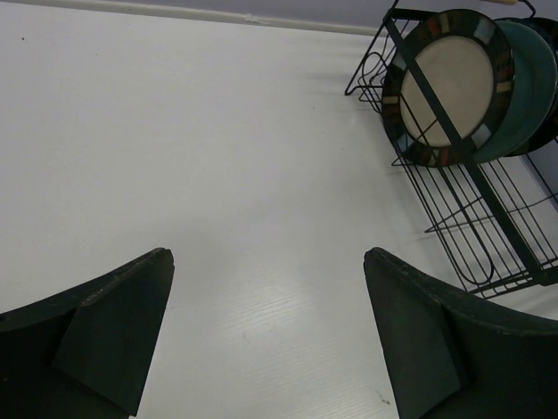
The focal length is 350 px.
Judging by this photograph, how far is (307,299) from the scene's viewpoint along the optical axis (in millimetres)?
425

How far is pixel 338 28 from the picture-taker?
2.351 ft

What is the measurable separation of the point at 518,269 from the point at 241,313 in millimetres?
477

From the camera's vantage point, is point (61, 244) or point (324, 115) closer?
point (61, 244)

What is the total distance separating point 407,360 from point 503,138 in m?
0.538

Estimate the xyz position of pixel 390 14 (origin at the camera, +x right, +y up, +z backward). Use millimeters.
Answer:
(162, 282, -502)

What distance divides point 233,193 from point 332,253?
0.505 ft

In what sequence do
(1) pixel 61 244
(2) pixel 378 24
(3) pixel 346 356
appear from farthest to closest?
(2) pixel 378 24 > (3) pixel 346 356 > (1) pixel 61 244

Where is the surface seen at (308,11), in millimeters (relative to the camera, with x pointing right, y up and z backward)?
(59, 394, -692)

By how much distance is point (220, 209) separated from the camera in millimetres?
440

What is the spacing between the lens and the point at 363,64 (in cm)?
64.8

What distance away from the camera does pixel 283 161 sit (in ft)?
1.667

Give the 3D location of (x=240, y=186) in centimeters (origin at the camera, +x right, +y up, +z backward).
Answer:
(-5.1, 3.0, -46.5)

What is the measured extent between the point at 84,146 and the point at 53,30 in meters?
0.195

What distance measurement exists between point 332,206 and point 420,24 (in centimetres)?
31.1

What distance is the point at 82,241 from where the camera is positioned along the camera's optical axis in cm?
37.0

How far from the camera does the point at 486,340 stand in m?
0.062

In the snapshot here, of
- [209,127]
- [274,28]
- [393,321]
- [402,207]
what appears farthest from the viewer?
[274,28]

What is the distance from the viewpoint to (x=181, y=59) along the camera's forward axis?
52.8 cm

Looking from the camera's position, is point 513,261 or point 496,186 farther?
point 496,186

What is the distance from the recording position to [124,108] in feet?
1.510

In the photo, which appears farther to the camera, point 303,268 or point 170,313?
point 303,268
